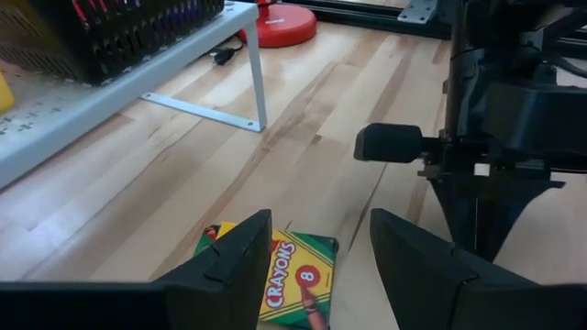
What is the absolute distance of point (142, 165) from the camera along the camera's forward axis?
0.324 metres

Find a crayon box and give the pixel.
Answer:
(293, 281)

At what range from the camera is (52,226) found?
0.271 metres

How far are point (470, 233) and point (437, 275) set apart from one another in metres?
0.173

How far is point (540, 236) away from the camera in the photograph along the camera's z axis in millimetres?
242

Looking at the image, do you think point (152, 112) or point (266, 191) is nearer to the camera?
point (266, 191)

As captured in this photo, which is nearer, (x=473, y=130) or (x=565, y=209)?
(x=473, y=130)

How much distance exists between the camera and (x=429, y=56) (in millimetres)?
473

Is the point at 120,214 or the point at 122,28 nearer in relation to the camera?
the point at 122,28

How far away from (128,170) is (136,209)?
62 mm

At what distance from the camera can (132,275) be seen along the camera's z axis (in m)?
0.234

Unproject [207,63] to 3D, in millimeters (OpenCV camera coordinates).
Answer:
(-146, -173, 489)

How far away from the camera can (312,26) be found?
53.8 centimetres

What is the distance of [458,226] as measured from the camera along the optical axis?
0.212 m

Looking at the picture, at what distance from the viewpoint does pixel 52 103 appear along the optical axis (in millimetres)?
159

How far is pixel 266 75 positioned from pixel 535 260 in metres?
0.386

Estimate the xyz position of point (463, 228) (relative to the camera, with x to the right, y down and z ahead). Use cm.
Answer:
(11.9, 4.3, 21.0)

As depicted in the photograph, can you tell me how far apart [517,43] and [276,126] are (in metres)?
0.243
